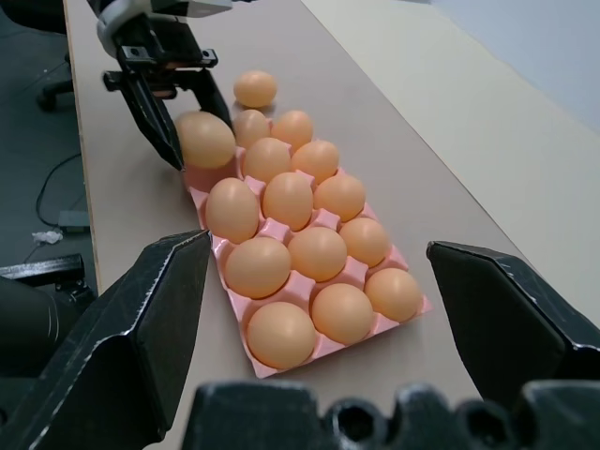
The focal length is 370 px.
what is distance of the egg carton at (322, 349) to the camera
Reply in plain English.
As far as I can tell, the egg carton at (322, 349) is 22.5 cm from the camera.
